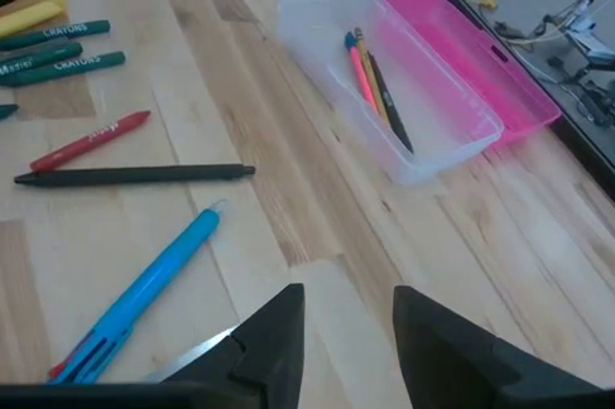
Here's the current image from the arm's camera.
Question: The green pen at <73, 67>: lateral and vertical shift needed to align the TCP? Answer in a sentence.
Answer: Go 7.2 in to the left and 2.5 in up.

Question: How far does the camera sit from the pink highlighter? Tell me briefly.
Answer: About 16.5 in from the camera.

Question: Forward gap along the approach axis between gripper tips and the green pen at <73, 67>? Tell me briefly.
Answer: 8.6 in in the pointing direction.

Question: In the tool frame, what is the left/right and up/down move toward the blue pen at <78, 370>? Answer in a sentence.
Answer: Move 4.7 in to the left and 2.9 in down to align with the blue pen at <78, 370>.

